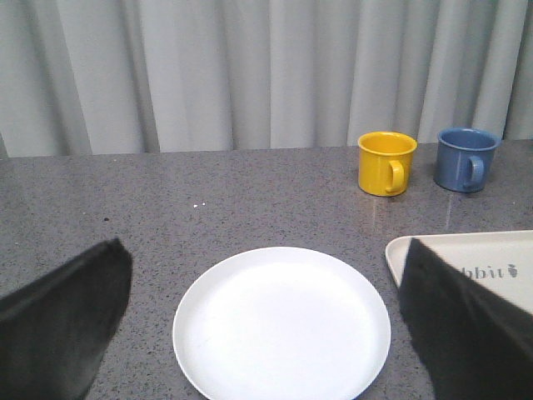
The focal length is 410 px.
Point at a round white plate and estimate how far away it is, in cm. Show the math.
Location: (278, 322)
Edge pixels: (173, 323), (389, 323)
Apparent size = 389 - 173 = 216 px
Actual size ≈ 18.6 cm
Depth = focal length · actual size / apparent size = 410 · 18.6 / 216 = 35.3 cm
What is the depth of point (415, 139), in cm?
74.3
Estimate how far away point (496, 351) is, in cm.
6.9
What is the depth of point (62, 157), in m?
0.719
